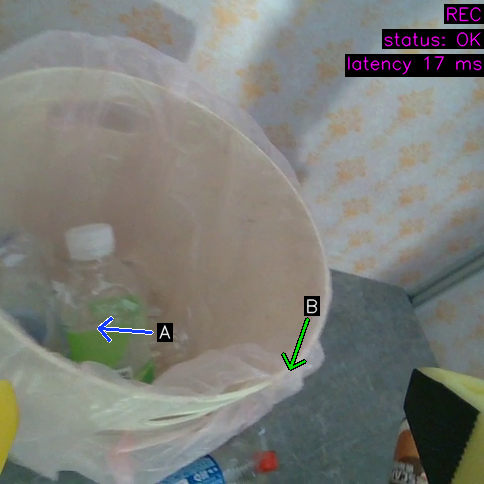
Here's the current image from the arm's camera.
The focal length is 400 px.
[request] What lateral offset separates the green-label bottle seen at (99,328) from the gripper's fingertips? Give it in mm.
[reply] Left by 77 millimetres.
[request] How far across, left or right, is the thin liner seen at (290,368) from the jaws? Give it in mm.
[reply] Right by 45 millimetres.
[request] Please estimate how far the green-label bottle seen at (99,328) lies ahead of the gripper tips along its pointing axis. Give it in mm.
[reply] 151 millimetres.
